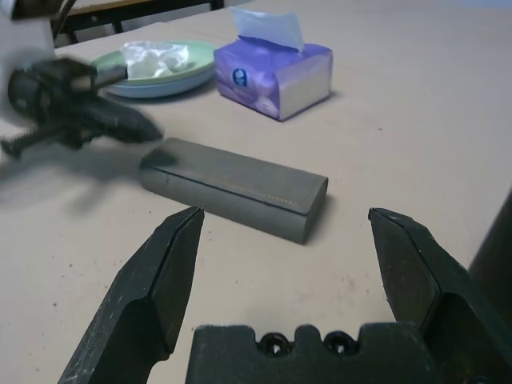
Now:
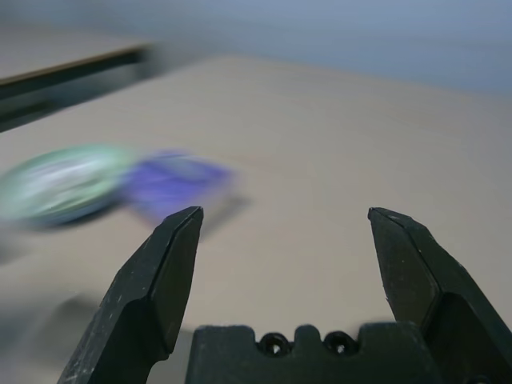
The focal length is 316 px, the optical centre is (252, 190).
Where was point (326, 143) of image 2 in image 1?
[430, 59]
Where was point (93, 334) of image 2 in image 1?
on the gripper
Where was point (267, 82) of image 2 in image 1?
[357, 11]
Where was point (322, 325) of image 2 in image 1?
[441, 198]
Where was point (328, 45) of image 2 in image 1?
out of view
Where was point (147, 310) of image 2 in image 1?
on the gripper
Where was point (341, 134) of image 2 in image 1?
[448, 53]
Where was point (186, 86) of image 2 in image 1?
[270, 12]
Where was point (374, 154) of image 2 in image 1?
[491, 70]
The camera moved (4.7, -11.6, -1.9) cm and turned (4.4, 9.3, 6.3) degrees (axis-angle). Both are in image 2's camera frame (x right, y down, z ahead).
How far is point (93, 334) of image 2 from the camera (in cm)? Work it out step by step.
In image 1: it moves with the camera, so can't triangulate
Depth by eye ≈ 6.8 cm
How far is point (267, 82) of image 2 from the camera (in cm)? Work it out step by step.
In image 1: (357, 11)
Lens distortion: small
With the camera's turn undone = (357, 11) rotated by (-4.4, -9.3, -6.3) degrees = (282, 40)
Disparity in y = 40 - 82 = -42 px
Pixels from centre = 40 - 190 = -150 px
Depth = (focal length · move down - pixels from centre · move ahead) / disparity = (316 · (-11.6) - (-150) · (-1.9)) / (-42) = (-3665.6 - 285) / (-42) = -3950.6 / (-42) = 94.1 cm
